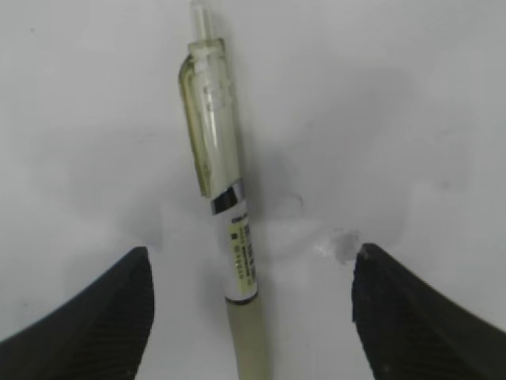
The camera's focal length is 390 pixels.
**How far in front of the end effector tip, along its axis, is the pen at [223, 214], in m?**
0.009

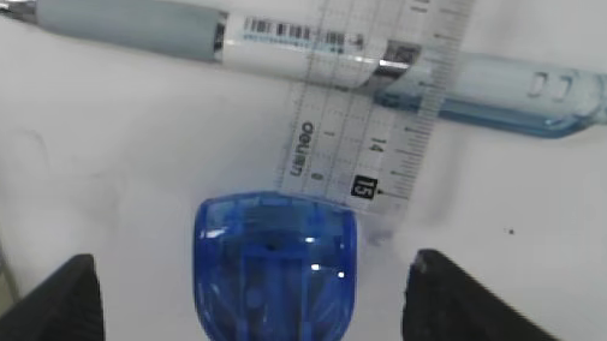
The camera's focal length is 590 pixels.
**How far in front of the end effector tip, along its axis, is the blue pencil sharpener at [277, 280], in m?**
0.008

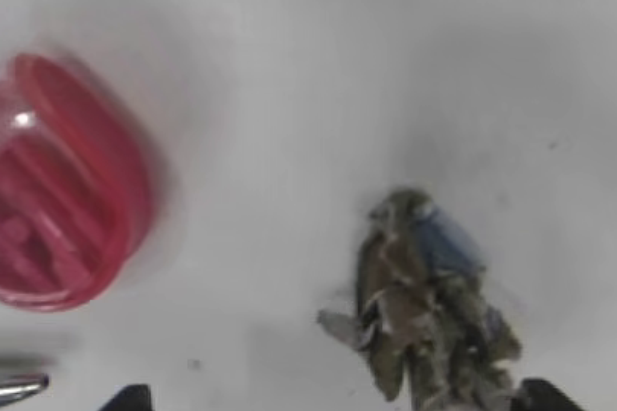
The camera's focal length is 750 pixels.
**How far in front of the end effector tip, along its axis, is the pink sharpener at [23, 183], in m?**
0.024

